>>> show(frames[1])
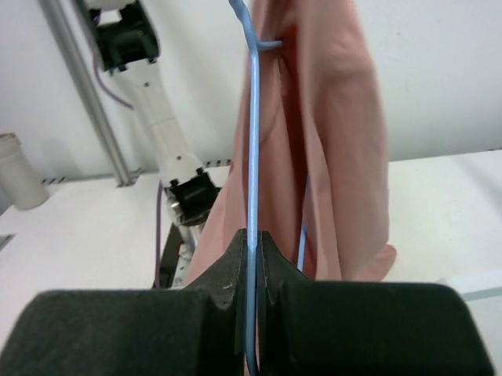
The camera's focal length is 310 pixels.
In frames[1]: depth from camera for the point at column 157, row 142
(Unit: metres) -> It's about 0.48 m away.
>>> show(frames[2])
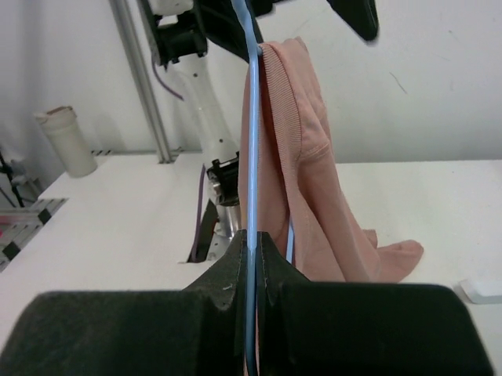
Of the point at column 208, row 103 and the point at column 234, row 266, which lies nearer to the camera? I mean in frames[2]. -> That would be the point at column 234, row 266.
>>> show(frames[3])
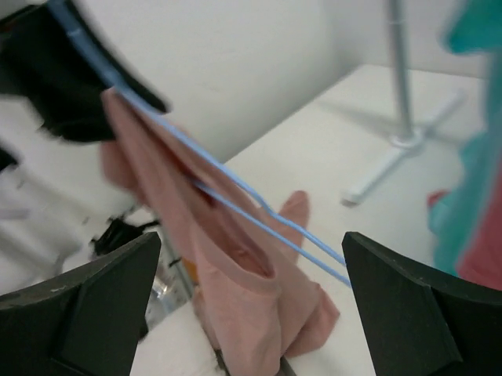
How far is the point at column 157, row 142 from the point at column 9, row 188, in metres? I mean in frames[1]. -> roughly 0.55 m
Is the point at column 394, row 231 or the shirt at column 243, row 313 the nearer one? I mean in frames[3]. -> The shirt at column 243, row 313 is closer to the camera.
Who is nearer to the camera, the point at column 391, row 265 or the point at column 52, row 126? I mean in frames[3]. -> The point at column 391, row 265 is closest.
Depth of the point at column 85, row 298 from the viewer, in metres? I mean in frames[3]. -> Close to 0.08 m.
